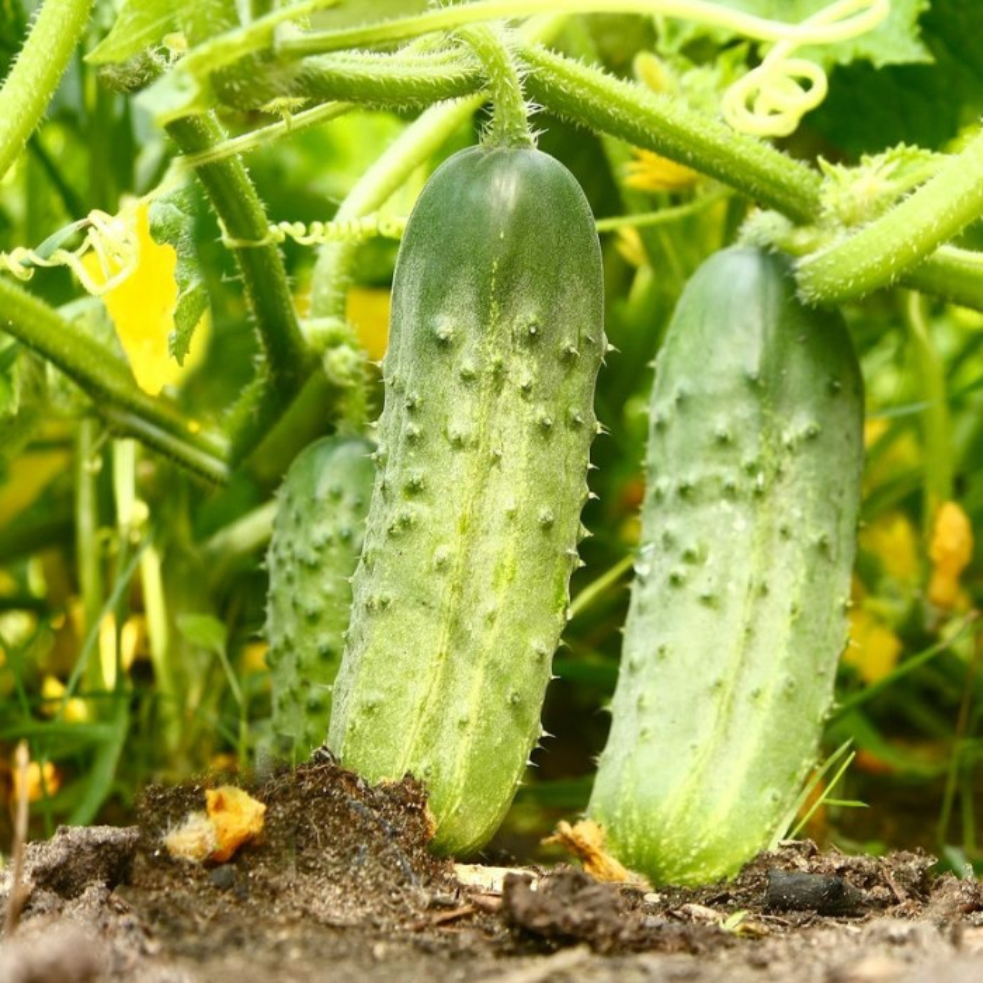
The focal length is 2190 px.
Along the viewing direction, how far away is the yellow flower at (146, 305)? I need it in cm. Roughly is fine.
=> About 34 cm from the camera.
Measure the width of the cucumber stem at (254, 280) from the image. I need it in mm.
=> Close to 8 mm.
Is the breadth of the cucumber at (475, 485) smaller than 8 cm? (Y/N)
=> Y
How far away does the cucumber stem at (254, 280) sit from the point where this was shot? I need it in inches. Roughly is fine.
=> I'd estimate 15 in.
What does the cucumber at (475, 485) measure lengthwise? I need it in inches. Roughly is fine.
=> I'd guess 4 in.
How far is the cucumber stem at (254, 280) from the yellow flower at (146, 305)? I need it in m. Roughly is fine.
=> Somewhere around 0.05 m.
